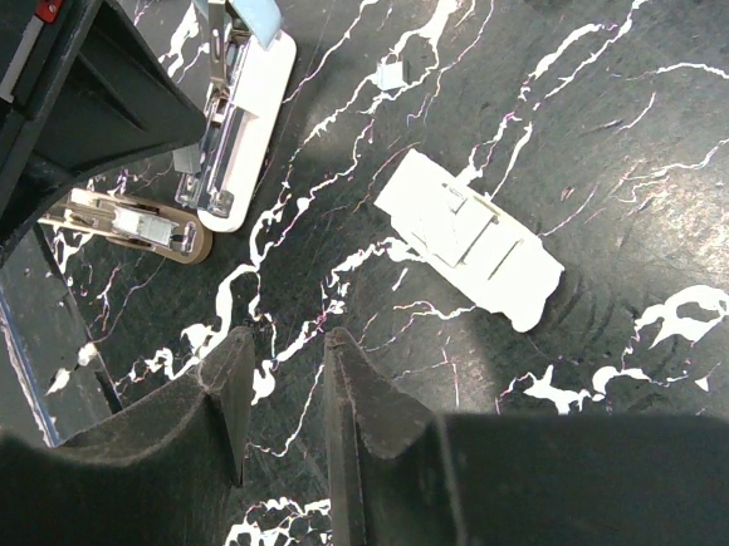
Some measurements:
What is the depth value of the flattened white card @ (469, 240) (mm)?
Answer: It's about 217 millimetres away.
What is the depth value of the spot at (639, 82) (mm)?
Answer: It's about 199 millimetres away.
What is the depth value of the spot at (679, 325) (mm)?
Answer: It's about 189 millimetres away.
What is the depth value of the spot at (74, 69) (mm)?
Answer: It's about 177 millimetres away.
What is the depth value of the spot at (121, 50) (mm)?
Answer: It's about 190 millimetres away.
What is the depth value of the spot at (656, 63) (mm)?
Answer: It's about 197 millimetres away.
